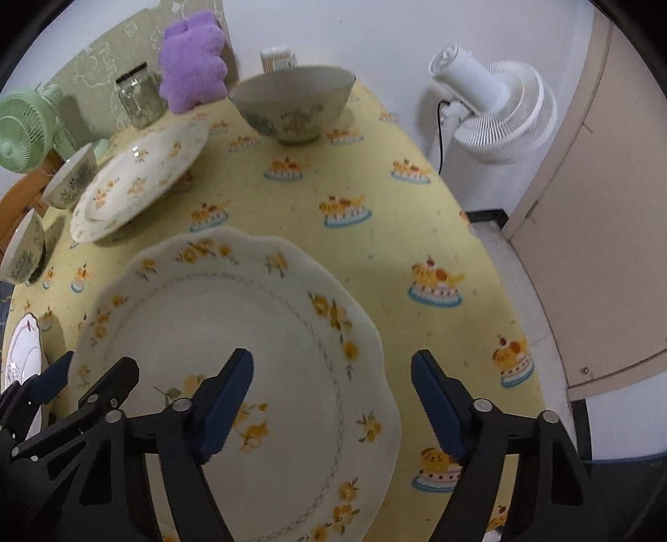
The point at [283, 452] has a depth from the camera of 11.1cm.
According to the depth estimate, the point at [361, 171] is 21.5cm from the camera.
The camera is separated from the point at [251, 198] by 20.5cm.
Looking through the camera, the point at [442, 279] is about 16.2cm away.
